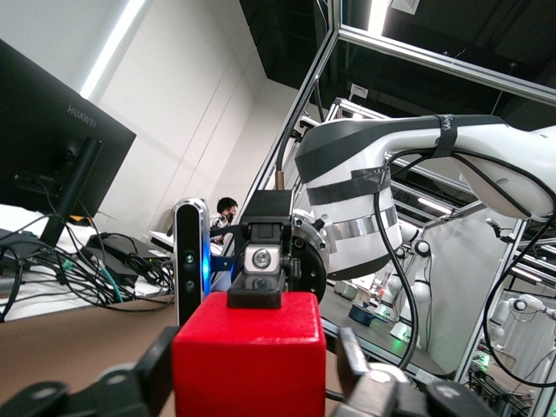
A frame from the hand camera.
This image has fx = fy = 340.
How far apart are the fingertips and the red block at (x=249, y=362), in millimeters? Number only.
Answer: 45
